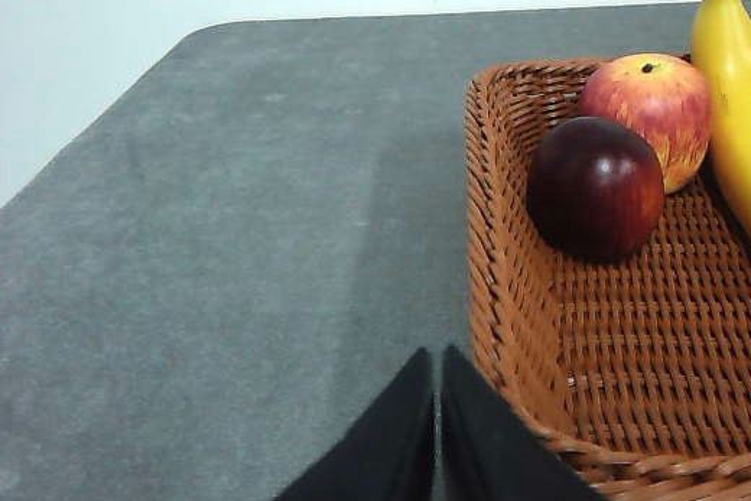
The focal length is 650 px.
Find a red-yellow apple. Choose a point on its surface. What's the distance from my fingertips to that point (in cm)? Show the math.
Where the fingertips would meet: pixel (443, 366), depth ≈ 12.3 cm
Red-yellow apple: pixel (653, 93), depth ≈ 32.7 cm
Ahead = object depth − fingertip depth = 32.7 − 12.3 = 20.4 cm
Right of the fingertips ≈ 10.6 cm
Down from the fingertips ≈ -8.7 cm
Total distance = √(ahead² + right² + down²) = √(20.4² + 10.6² + (-8.7)²) = 24.6 cm
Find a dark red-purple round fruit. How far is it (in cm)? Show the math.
Pixel: (595, 192)
Edges: (585, 256), (607, 119)
Apparent span = √((607 − 585)² + (256 − 119)²) = 139 px
Real span ≈ 6.5 cm
Distance from the camera = focal length × real span ÷ apparent span = 650 × 6.5 ÷ 139 = 30.4 cm
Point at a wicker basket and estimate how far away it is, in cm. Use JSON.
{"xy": [714, 396], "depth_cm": 24.9}
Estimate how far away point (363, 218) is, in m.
0.38
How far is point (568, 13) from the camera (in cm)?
68.3
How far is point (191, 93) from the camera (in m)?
0.55
